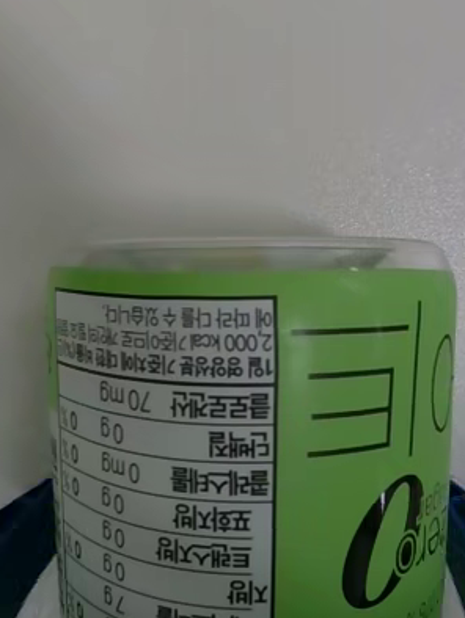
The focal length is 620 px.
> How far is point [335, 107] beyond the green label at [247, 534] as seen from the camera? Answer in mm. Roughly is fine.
57 millimetres
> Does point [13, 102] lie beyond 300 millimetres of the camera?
nope
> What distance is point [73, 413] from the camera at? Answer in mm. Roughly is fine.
82 millimetres
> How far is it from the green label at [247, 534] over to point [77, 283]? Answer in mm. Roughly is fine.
38 millimetres
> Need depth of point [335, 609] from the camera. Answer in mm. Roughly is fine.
74 millimetres
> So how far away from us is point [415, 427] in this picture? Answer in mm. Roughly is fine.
78 millimetres
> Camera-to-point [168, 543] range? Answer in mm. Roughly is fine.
74 millimetres
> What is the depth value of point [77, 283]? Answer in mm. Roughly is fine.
80 millimetres
